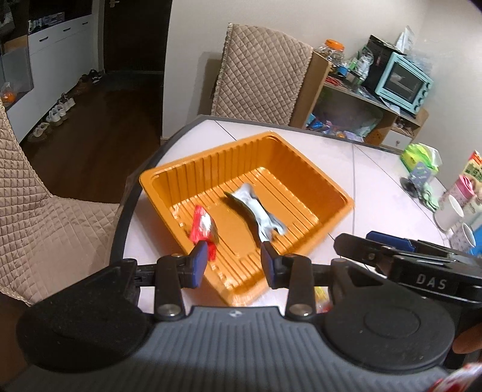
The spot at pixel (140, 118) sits one thousand seven hundred thirty-nine millimetres from the camera.
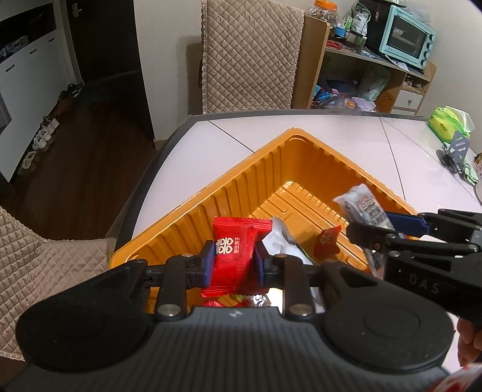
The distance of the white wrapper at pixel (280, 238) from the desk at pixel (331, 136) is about two hundred sixty-two millimetres.
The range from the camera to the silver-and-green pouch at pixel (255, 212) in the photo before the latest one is three hundred thirty-nine millimetres.
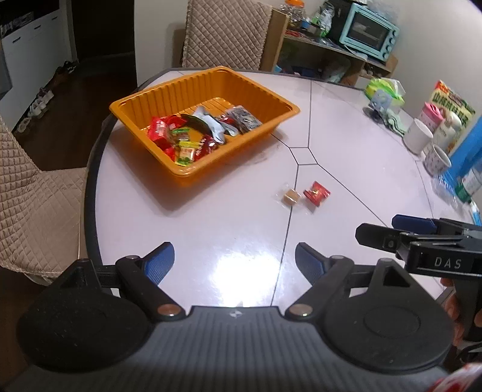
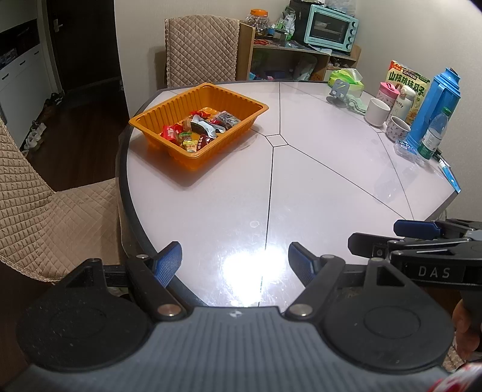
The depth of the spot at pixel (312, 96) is seven hundred eighty-one millimetres.
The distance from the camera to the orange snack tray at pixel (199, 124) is five hundred twenty-nine millimetres.
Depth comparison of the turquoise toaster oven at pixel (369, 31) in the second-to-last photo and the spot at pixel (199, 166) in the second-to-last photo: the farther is the turquoise toaster oven at pixel (369, 31) in the second-to-last photo.
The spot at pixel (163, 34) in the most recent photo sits one thousand one hundred fifty-two millimetres from the camera.
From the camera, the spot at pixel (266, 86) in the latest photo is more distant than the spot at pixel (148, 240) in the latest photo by four hundred thirty-two millimetres.
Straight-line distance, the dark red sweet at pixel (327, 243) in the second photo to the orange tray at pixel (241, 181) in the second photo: one hundred twenty-one millimetres.
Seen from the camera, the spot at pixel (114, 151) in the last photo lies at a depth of one thousand five hundred thirty-three millimetres.
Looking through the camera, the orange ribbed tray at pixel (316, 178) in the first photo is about three hundred eighty millimetres away.
